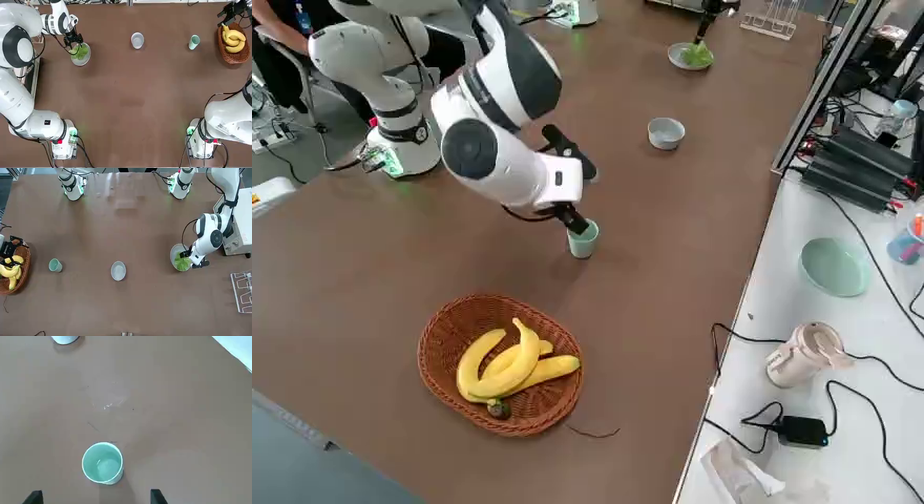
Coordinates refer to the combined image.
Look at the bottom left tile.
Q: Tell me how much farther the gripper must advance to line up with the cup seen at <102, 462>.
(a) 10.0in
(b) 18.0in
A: a
